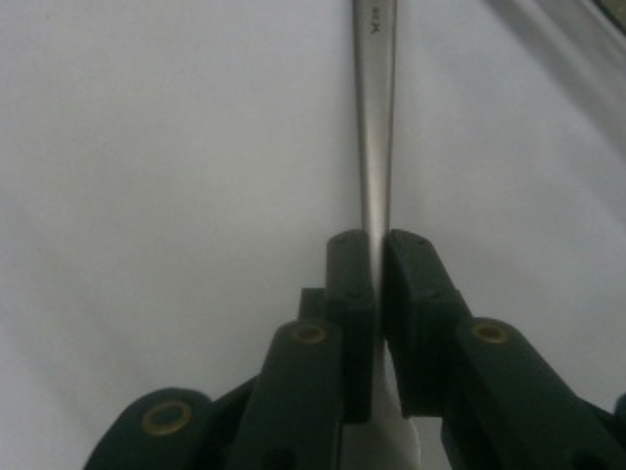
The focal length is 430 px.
Q1. Camera-wise, the spot at pixel (x=593, y=98) or the spot at pixel (x=450, y=365), which is closer?
A1. the spot at pixel (x=450, y=365)

Q2. Check: the spot at pixel (x=38, y=353) nearer than 6 centimeters to camera?
A2. no

Q3. i need the depth for the metal fork @ (x=374, y=118)
A3. 11 centimeters

